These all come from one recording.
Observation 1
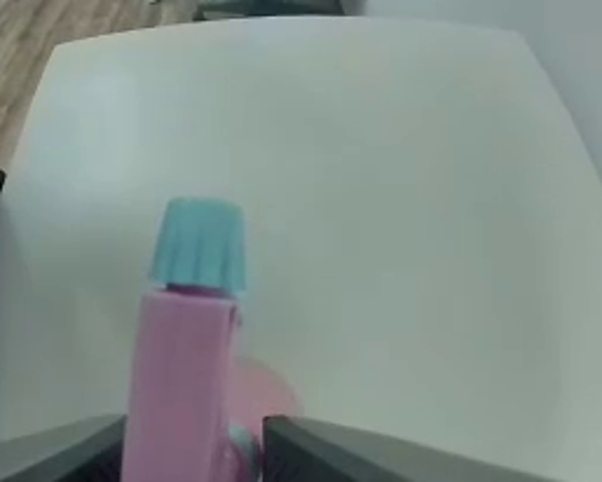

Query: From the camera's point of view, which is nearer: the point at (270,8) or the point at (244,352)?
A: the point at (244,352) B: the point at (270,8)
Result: A: the point at (244,352)
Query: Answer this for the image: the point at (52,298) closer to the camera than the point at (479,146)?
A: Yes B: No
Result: A: Yes
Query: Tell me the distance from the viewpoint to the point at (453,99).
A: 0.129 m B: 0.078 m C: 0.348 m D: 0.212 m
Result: C: 0.348 m
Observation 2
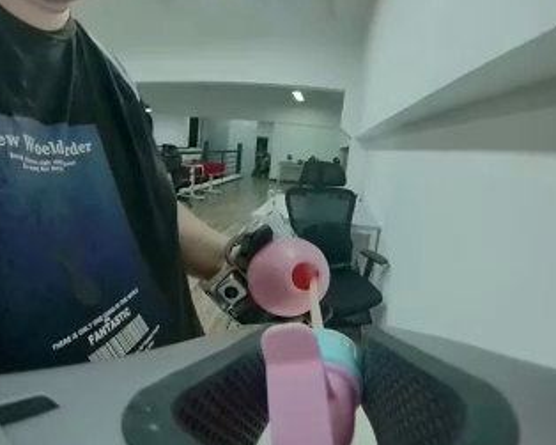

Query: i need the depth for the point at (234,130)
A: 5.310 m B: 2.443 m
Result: A: 5.310 m
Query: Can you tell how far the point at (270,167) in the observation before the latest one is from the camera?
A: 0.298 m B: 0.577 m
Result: A: 0.298 m
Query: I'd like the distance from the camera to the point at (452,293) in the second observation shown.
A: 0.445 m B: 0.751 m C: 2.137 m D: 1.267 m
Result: B: 0.751 m
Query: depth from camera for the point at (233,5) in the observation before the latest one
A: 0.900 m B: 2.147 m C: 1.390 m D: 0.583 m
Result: C: 1.390 m
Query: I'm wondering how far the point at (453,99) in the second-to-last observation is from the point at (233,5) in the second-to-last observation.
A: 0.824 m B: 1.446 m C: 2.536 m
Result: B: 1.446 m
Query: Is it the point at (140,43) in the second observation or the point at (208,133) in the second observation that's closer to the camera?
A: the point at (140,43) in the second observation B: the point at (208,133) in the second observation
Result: A: the point at (140,43) in the second observation
